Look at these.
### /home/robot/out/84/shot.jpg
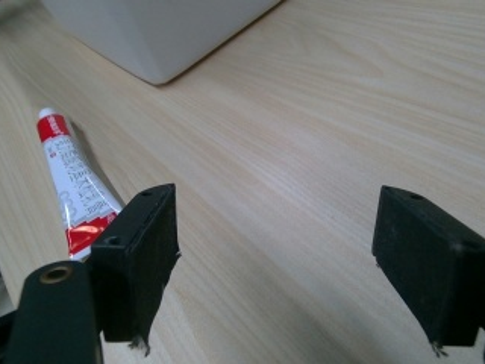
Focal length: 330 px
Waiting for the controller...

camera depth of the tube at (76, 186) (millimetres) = 186
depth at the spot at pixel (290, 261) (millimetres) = 144
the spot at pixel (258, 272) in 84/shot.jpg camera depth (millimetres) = 145
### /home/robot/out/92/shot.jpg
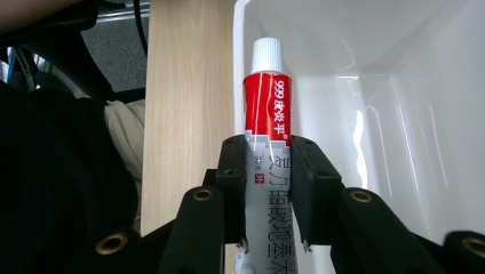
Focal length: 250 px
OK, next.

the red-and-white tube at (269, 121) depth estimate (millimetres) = 87
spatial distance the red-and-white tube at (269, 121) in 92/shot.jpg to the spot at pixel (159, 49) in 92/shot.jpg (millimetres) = 291
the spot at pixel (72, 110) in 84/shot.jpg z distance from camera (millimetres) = 264
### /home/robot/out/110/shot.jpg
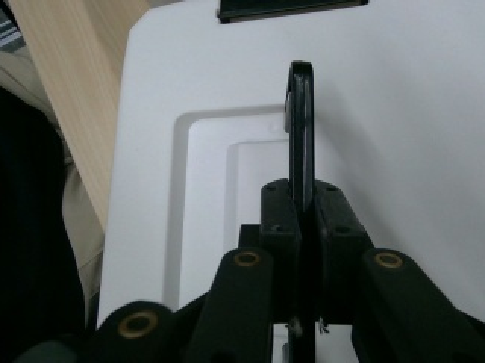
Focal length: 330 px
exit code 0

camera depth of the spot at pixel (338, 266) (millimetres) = 73
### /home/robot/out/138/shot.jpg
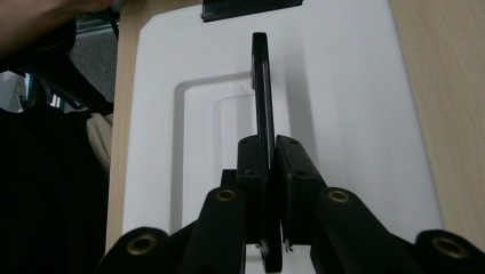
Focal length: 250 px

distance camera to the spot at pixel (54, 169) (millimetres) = 344
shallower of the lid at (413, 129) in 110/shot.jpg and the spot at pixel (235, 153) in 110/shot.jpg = lid at (413, 129) in 110/shot.jpg
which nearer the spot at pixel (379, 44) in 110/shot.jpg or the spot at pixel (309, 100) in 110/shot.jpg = spot at pixel (309, 100) in 110/shot.jpg
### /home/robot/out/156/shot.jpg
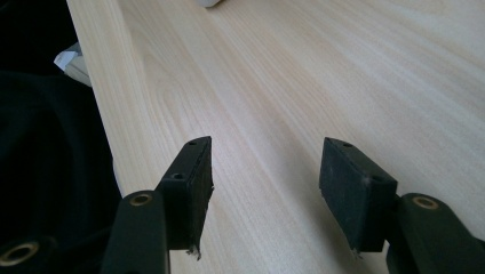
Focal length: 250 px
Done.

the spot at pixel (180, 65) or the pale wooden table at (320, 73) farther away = spot at pixel (180, 65)
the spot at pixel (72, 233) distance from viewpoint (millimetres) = 263
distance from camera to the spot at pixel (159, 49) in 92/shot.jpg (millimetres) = 328
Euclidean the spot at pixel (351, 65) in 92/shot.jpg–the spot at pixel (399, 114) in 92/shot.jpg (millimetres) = 75
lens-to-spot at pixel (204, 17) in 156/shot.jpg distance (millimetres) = 210
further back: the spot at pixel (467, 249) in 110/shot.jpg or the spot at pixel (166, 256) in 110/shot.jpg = spot at pixel (166, 256) in 110/shot.jpg
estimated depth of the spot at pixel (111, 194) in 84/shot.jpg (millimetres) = 186
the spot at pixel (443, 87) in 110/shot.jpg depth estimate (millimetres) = 106
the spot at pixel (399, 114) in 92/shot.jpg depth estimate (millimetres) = 268
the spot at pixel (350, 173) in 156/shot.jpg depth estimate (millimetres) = 78
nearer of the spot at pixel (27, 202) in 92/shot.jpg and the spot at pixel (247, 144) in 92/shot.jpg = spot at pixel (247, 144) in 92/shot.jpg
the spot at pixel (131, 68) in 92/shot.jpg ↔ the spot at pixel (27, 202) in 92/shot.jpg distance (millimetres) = 934
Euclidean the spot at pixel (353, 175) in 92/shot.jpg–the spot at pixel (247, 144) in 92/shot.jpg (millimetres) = 207
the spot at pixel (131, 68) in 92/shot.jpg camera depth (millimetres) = 1094
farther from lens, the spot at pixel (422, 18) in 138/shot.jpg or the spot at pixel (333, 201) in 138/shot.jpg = spot at pixel (422, 18) in 138/shot.jpg
